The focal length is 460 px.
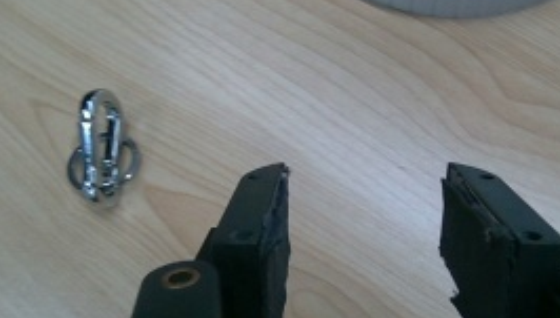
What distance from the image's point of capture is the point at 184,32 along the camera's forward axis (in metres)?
0.226

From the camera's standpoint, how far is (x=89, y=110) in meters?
0.192

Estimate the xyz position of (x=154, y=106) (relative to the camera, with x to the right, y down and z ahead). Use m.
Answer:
(-0.055, -0.023, 0.213)

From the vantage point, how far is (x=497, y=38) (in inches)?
7.84

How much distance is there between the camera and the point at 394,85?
19.9 cm

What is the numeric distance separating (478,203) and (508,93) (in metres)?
0.128

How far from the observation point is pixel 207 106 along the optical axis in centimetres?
20.9

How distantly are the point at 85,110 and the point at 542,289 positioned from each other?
17.5 cm

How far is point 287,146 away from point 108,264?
0.087 metres

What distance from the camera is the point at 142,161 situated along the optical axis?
0.205 metres

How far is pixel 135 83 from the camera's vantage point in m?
0.220

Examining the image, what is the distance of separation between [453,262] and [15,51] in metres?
0.231

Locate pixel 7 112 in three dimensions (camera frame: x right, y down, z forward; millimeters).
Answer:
(-124, -21, 224)

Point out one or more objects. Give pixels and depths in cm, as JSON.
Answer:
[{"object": "small metal clip", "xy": [102, 146], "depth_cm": 20.1}]

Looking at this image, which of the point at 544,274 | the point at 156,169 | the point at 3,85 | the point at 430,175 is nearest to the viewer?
the point at 544,274

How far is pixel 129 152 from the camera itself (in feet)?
0.675

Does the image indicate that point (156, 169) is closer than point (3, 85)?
Yes

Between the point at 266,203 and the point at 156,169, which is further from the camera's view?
the point at 156,169
